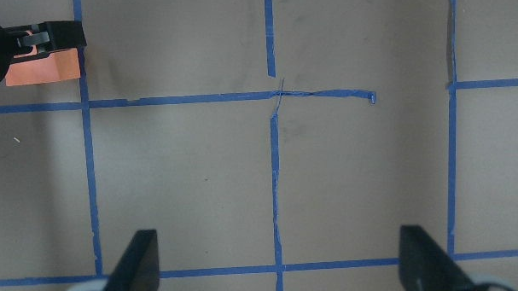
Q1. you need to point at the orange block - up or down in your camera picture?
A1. The gripper, to aim squarely at the orange block, must move in the image up.

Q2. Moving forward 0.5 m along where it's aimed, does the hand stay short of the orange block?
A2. no

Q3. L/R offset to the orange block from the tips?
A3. Compared with the fingertips, the orange block sits off to the side by 0.227 m to the left.

